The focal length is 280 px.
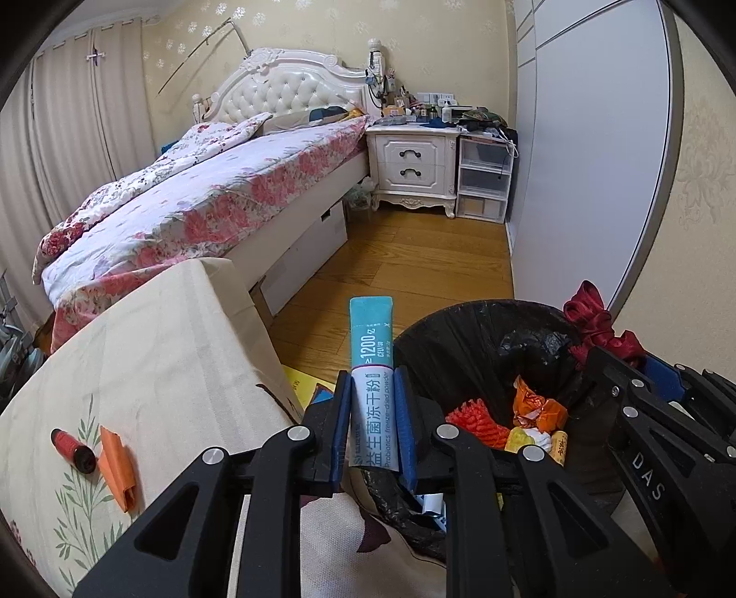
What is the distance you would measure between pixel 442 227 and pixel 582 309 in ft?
5.051

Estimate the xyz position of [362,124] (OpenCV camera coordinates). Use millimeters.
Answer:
(-59, -1087, 1399)

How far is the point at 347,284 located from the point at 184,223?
78.1 centimetres

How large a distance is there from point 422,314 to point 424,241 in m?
0.548

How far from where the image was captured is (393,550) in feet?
0.311

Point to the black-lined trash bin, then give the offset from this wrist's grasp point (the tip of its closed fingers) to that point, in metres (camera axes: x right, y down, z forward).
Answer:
(465, 322), offset (0.101, -0.021, 0.166)

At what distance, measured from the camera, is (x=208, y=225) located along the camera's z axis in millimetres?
642

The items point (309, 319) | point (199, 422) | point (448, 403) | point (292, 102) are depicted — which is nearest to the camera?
point (199, 422)

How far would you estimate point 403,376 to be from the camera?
0.113 m

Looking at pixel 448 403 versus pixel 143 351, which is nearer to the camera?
pixel 143 351

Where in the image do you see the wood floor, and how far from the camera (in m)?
(414, 262), 1.332 m

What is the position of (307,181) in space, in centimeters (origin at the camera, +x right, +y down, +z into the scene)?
(-26.2, -52.1, 104.7)

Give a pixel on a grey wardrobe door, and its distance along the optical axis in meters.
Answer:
(589, 161), 0.395 meters

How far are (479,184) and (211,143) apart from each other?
1.787 meters

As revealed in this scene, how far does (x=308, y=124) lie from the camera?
141.2cm

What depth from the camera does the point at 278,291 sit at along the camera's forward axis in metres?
1.111

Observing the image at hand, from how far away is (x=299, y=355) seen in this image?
985mm

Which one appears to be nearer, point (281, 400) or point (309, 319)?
point (281, 400)

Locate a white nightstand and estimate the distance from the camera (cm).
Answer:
(412,170), 150.9 cm

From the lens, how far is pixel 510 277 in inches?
47.71

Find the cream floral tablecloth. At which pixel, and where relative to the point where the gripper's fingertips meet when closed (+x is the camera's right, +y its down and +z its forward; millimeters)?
[161,345], offset (-182, -4, 63)

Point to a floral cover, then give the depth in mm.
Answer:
(207, 203), 623 mm

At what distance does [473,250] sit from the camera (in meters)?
1.387
